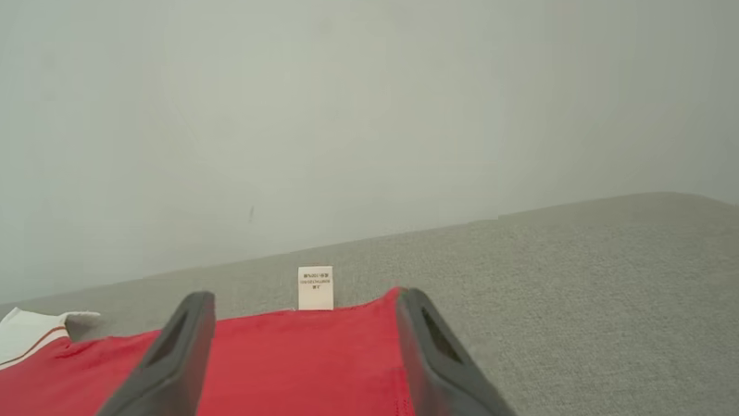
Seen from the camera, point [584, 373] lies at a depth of 0.25 m.
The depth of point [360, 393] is 0.25 m.
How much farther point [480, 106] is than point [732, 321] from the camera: 0.29 m.
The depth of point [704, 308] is 0.29 m.
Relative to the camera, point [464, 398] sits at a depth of 0.08 m.
